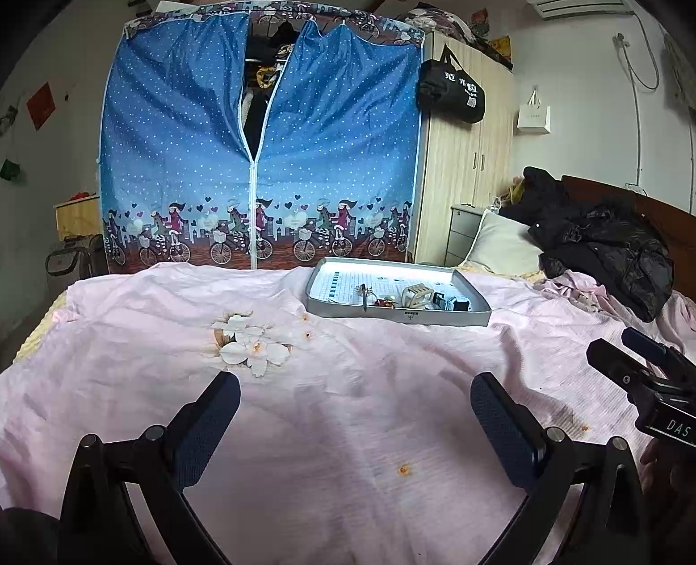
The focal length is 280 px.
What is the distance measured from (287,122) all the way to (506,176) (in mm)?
1367

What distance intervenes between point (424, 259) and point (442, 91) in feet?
3.021

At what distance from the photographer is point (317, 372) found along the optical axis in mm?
337

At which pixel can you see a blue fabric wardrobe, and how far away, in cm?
(257,164), 100.9 cm

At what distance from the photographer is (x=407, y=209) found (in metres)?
1.345

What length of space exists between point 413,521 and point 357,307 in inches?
13.77

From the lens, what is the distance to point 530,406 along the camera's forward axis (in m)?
0.267

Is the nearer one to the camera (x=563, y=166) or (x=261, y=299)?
(x=261, y=299)

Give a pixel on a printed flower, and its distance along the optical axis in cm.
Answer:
(249, 343), 35.8 cm

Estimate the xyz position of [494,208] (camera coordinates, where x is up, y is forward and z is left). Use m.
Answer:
(0.373, 1.181, -0.720)

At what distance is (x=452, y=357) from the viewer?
1.260 feet

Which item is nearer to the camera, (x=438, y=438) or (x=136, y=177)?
(x=438, y=438)

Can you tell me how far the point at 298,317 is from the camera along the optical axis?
0.437 meters

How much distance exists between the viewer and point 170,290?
17.91 inches

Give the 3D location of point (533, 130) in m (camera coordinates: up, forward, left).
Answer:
(0.978, 1.231, -1.149)

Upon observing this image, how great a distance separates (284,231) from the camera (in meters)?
1.135

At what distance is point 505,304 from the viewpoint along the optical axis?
0.562 metres

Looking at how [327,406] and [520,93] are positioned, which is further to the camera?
[520,93]

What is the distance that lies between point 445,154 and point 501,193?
0.515 meters

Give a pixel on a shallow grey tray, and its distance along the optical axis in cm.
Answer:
(441, 317), 46.7 cm
